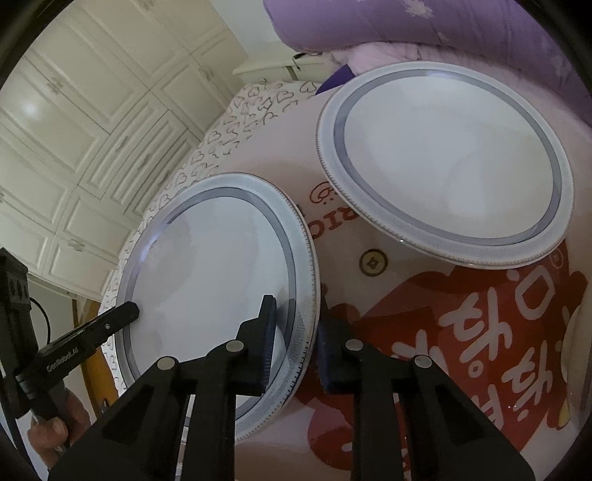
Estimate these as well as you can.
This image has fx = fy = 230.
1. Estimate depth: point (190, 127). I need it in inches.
56.6 inches.
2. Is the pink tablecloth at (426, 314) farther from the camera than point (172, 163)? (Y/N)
N.
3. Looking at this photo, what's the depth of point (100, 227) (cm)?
122.0 centimetres.
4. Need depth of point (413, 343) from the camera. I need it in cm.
9.9 centimetres.
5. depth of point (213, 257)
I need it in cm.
16.9 centimetres.
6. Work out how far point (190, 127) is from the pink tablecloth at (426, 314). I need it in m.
1.820 metres.
